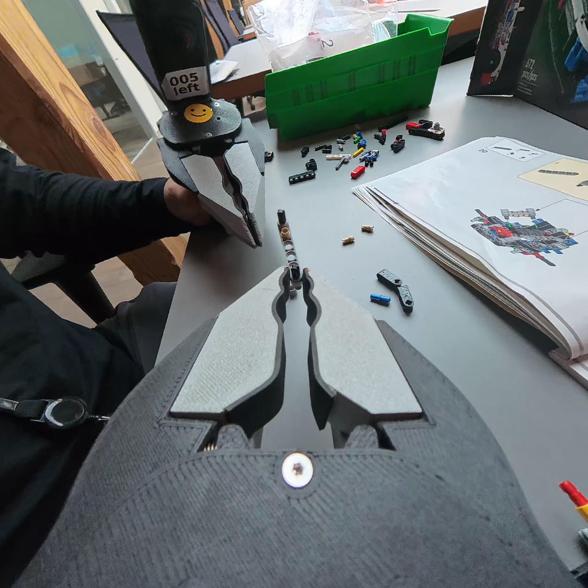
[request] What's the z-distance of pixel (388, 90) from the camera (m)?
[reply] 0.427
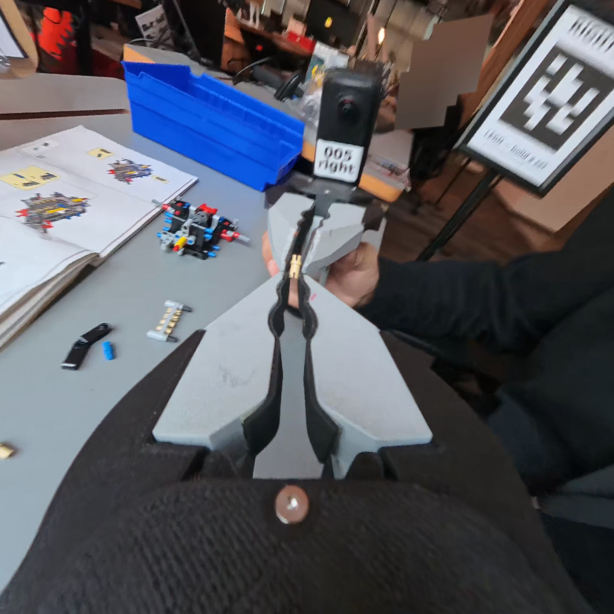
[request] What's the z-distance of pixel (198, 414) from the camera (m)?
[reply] 0.068
